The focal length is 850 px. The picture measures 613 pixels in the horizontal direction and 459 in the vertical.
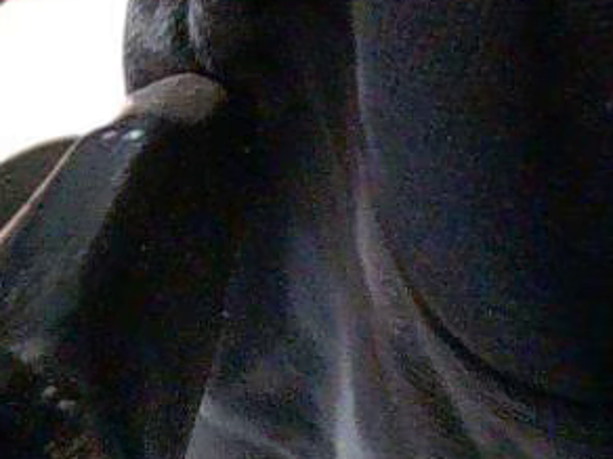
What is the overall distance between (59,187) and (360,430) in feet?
0.16

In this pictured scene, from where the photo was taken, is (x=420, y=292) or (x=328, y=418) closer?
(x=420, y=292)

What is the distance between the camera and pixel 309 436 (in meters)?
0.12

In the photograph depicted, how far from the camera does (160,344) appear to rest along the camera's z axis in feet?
0.23

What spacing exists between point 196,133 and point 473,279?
3.0 cm

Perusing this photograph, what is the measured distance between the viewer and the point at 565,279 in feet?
0.22

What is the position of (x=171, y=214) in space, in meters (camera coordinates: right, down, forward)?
(-0.011, -0.001, 0.074)

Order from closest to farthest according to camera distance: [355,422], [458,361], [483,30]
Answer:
[483,30], [458,361], [355,422]

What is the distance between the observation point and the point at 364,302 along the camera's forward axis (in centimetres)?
9.2

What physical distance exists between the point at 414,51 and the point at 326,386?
0.06m

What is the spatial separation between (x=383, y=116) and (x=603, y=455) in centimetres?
3.6

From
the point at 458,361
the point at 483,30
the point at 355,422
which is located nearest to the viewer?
the point at 483,30

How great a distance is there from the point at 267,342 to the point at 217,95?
36 mm

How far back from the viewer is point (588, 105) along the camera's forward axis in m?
0.06

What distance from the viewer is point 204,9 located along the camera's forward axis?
83mm

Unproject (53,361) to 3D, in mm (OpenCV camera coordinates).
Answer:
(-16, 8, 59)

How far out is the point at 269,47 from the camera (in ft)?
0.28

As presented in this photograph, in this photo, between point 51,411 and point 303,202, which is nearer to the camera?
point 51,411

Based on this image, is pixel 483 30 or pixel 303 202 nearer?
pixel 483 30

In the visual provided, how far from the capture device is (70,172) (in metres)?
0.07

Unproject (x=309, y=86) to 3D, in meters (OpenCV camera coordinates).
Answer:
(0.000, -0.015, 0.087)

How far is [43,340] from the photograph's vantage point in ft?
0.19
